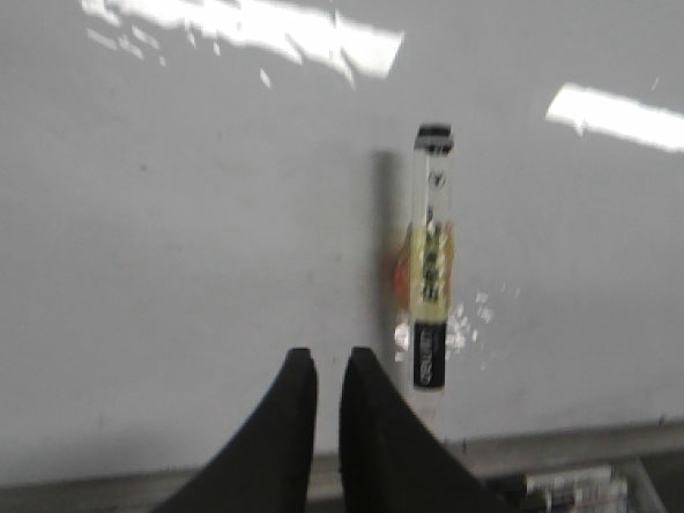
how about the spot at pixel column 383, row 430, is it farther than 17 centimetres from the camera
No.
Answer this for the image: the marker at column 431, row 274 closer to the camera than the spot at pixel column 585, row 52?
Yes.
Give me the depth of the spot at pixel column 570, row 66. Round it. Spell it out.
Thirty-one centimetres.
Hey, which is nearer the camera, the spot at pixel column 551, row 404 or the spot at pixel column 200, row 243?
The spot at pixel column 200, row 243.
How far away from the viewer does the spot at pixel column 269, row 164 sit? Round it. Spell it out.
Twenty-four centimetres.
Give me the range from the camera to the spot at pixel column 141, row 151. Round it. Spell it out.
Twenty-two centimetres.
